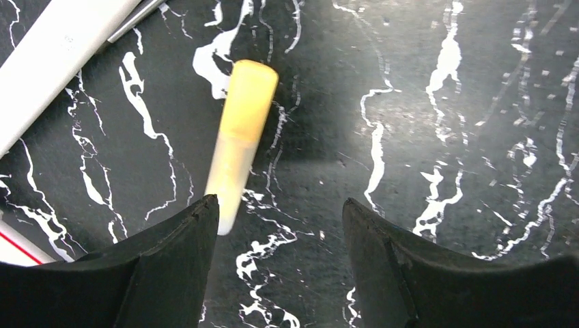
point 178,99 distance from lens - 17.7 cm
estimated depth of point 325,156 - 18.8 cm
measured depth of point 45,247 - 24.1 cm
